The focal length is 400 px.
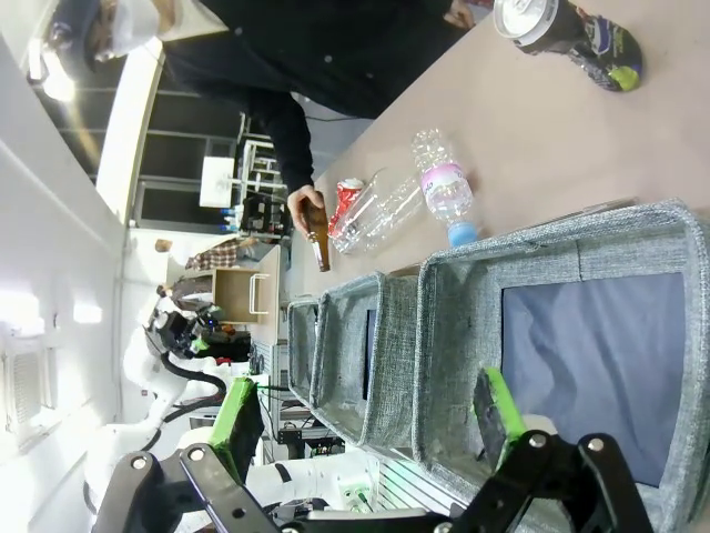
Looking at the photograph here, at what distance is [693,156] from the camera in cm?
20.7

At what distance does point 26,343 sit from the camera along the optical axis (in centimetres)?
220.3

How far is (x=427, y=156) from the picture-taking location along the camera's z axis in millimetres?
568

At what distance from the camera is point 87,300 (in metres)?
3.644

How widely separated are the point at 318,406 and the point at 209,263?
14.895 ft

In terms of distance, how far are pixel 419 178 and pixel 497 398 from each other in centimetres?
49.5

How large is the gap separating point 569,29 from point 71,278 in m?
4.172

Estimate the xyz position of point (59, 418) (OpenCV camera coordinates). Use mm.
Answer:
(-2532, 1229, 2620)

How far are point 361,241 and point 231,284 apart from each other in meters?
2.165

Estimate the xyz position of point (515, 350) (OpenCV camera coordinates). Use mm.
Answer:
(159, 76, 376)

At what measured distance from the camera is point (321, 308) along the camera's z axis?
0.733 m

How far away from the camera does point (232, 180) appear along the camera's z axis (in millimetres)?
5173

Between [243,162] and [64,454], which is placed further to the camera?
[243,162]

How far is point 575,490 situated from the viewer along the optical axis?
9.2 centimetres

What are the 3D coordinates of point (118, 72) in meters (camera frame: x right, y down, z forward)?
(-3.359, -2.838, 4.493)

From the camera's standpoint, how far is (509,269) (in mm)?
378

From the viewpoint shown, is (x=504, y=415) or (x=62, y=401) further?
(x=62, y=401)

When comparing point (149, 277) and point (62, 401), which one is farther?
point (149, 277)

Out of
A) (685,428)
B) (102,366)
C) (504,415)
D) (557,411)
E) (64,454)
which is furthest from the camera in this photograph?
(102,366)

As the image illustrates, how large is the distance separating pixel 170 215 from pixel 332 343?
5.399 m

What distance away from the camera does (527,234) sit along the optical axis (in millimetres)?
270

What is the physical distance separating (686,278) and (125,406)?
579.4cm

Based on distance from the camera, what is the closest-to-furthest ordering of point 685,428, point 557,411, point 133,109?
point 685,428, point 557,411, point 133,109
